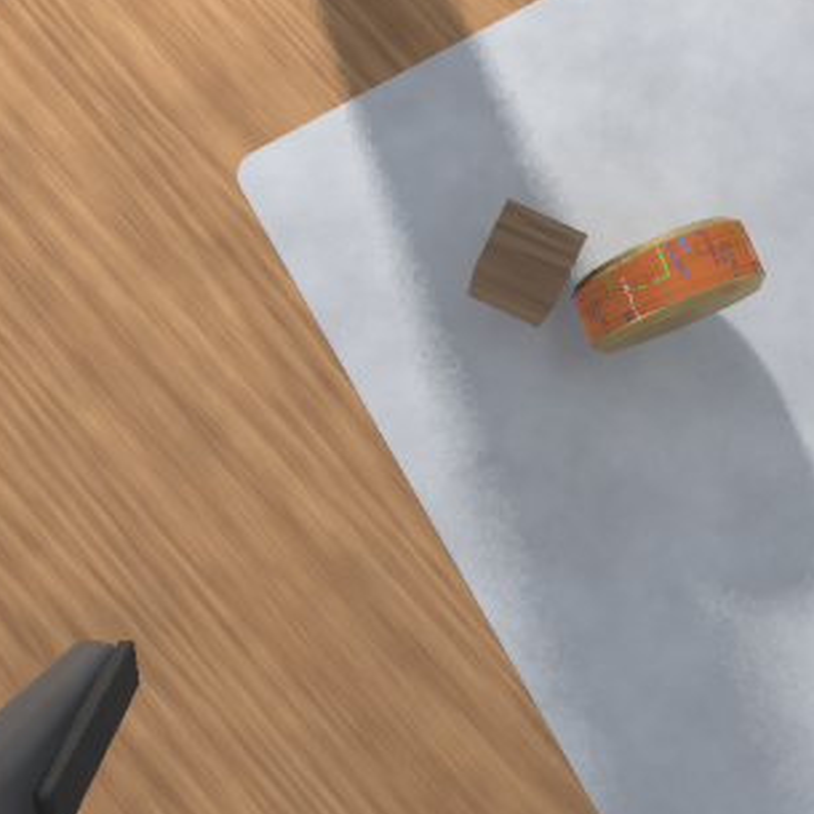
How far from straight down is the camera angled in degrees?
7

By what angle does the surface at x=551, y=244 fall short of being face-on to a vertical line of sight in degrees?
0

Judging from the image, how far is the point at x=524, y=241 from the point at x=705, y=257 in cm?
8.2

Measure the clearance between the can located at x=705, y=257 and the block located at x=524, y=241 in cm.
0.6

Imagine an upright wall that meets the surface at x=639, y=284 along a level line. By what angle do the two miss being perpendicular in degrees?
35

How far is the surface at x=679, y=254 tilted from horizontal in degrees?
8

